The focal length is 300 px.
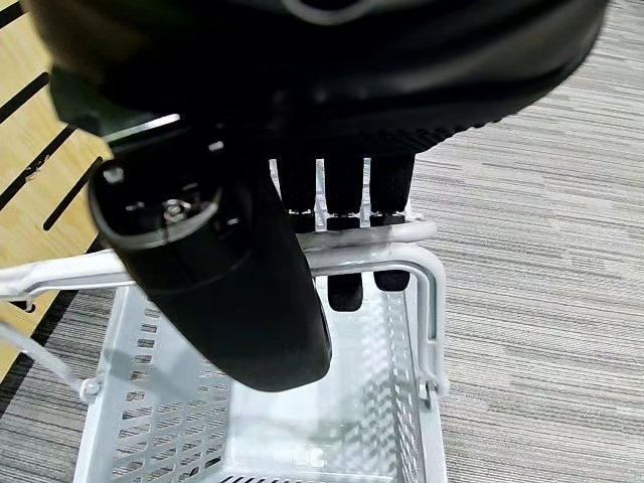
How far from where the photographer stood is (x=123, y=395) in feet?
0.806

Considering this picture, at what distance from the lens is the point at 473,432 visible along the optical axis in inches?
21.63

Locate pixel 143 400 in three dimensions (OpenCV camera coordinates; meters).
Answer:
(-0.152, 0.129, 0.261)

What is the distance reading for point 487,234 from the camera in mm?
819

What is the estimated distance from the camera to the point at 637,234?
821 mm

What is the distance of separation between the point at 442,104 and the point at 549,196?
3.540 feet

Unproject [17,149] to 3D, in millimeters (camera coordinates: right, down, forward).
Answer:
(-479, -161, 475)

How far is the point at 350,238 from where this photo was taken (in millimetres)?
110

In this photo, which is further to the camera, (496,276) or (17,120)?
(496,276)

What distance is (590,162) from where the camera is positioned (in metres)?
0.997

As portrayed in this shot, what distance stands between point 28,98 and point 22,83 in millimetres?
23

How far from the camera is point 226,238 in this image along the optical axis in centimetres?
5.5

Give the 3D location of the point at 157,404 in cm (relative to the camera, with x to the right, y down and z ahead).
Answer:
(-14.7, 13.7, 27.3)

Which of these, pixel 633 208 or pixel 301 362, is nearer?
pixel 301 362

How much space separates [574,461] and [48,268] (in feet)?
2.543

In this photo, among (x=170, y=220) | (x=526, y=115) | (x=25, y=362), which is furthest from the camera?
(x=526, y=115)

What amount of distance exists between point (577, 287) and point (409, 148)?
2.901 ft

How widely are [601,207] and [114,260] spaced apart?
1180 mm

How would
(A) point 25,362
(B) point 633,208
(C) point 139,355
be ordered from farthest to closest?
(B) point 633,208 → (A) point 25,362 → (C) point 139,355

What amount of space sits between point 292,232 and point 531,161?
3.936 feet

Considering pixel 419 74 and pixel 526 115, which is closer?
pixel 419 74

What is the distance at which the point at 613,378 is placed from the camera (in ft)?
1.973

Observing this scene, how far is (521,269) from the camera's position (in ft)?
2.477
